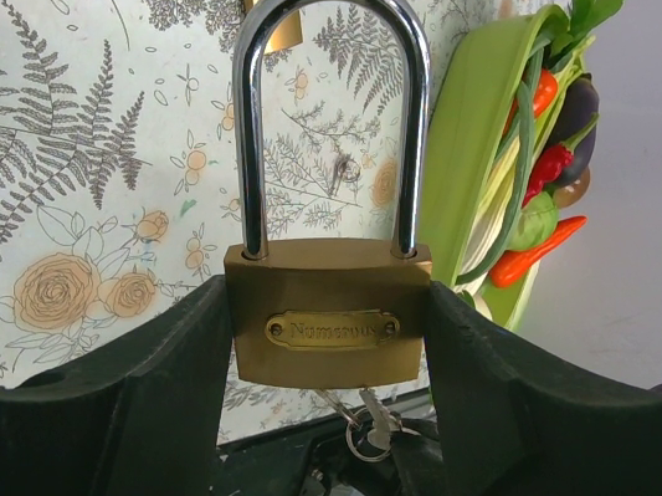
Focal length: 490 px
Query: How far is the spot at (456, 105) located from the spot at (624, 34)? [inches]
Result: 18.6 inches
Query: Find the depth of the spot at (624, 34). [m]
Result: 0.722 metres
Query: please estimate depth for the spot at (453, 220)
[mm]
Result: 428 millimetres
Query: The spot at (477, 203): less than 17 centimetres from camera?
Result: no
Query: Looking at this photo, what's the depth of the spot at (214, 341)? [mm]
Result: 117 millimetres
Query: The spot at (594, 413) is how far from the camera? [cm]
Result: 4.9 centimetres
